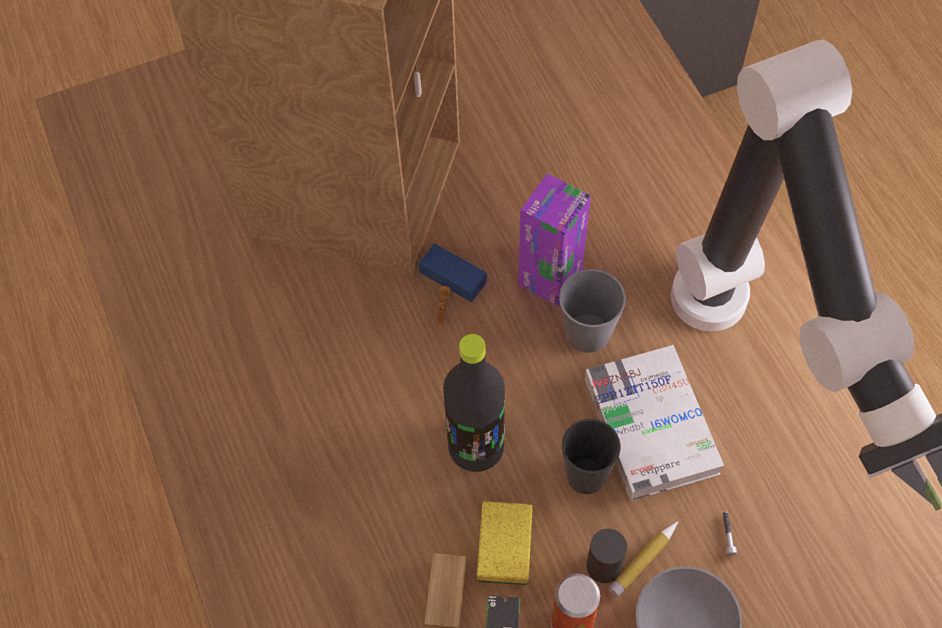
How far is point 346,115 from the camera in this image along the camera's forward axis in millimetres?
1559

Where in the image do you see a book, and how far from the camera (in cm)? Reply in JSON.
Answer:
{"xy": [653, 422], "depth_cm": 171.7}

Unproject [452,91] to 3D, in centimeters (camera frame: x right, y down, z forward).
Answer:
(-2.6, -32.4, 186.5)

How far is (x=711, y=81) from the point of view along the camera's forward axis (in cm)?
281.7

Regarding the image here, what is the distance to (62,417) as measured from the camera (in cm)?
252.1

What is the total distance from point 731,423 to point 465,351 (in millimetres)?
468

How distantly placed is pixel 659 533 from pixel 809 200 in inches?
20.51

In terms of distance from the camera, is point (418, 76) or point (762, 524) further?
point (418, 76)

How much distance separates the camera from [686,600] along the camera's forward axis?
163.1 centimetres

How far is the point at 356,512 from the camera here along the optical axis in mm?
1699

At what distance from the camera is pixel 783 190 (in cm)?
274.2

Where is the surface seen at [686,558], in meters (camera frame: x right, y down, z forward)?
(0.279, 0.317, 1.661)

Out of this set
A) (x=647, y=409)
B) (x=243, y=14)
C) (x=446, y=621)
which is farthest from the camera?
(x=647, y=409)

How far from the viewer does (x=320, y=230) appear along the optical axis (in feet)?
6.00

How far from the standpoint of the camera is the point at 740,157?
148.5cm

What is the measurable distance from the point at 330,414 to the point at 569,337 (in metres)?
0.35

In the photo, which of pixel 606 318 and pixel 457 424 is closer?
pixel 457 424

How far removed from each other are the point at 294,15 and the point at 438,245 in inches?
20.52

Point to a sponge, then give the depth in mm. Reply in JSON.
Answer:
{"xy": [505, 543], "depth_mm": 1648}
